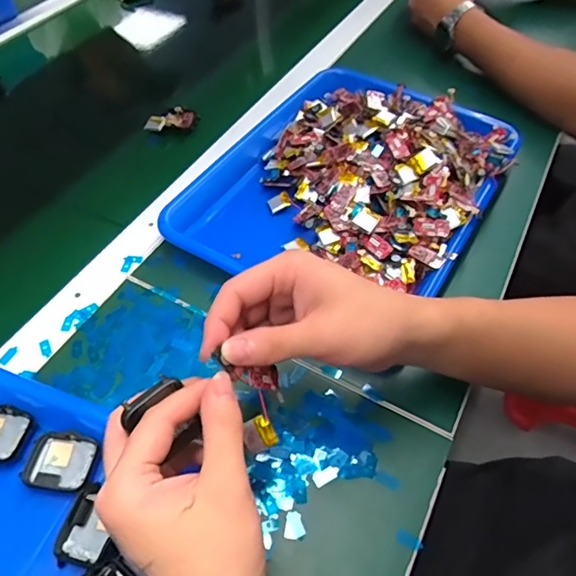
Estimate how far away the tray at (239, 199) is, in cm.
48.9
